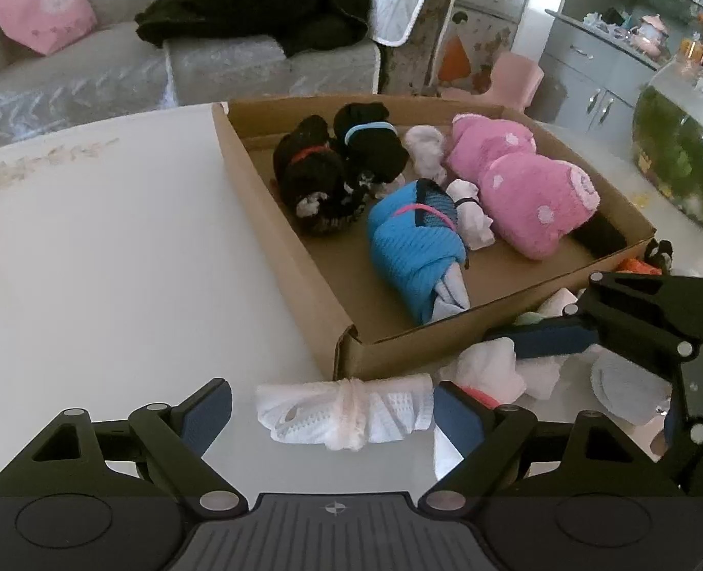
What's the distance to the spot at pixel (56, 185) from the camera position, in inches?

approximately 9.4 inches

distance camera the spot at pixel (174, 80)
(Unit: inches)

approximately 30.6 inches

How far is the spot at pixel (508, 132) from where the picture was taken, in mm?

approximately 259 millimeters

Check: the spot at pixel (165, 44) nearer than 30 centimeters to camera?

no

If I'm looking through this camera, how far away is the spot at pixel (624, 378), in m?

approximately 0.182 meters

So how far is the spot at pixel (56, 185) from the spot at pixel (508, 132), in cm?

approximately 36.2 centimeters

